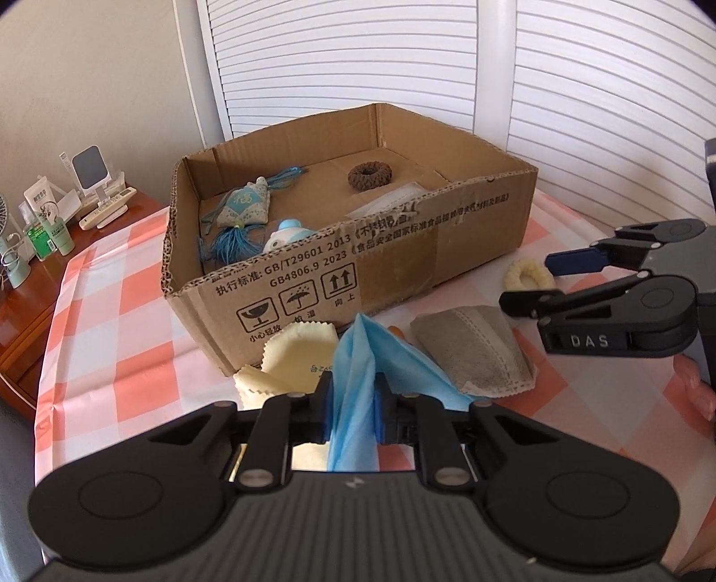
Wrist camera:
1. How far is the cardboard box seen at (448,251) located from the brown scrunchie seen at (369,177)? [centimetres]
About 13.7 centimeters, straight-line.
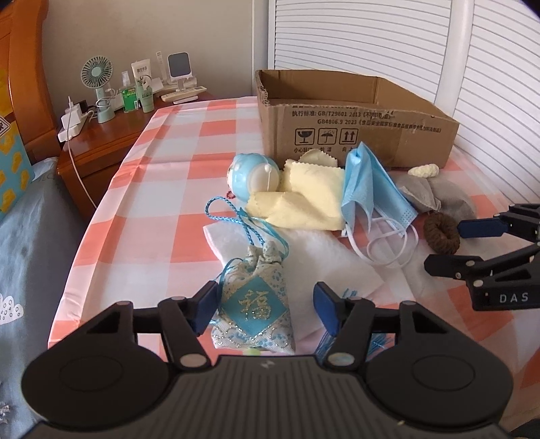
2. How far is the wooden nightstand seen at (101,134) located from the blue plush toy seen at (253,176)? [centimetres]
About 56.5 centimeters, straight-line.
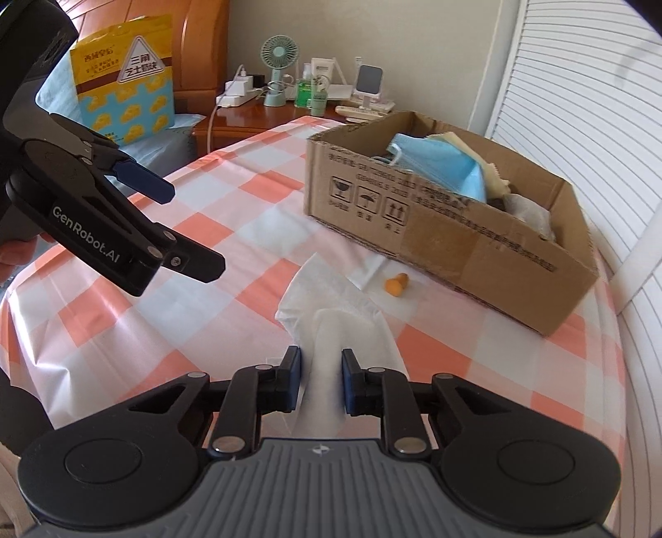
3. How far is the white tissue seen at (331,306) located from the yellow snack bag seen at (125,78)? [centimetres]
About 73.8 centimeters, straight-line.
